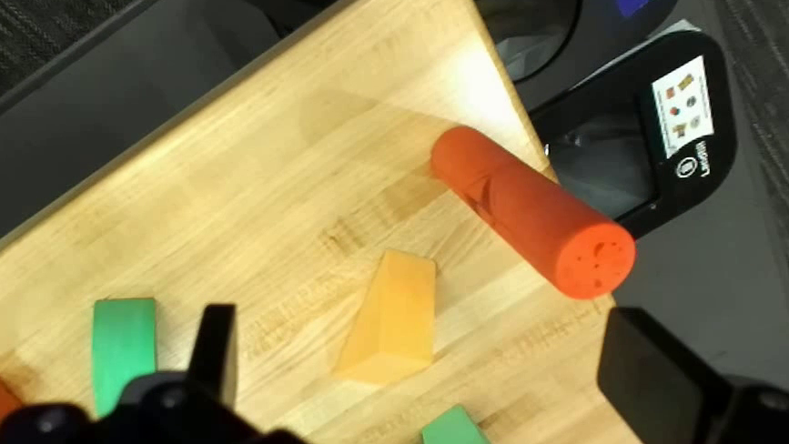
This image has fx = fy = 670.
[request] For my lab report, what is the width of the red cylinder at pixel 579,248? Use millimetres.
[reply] 35 millimetres
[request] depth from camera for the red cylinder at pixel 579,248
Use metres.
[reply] 0.281 metres
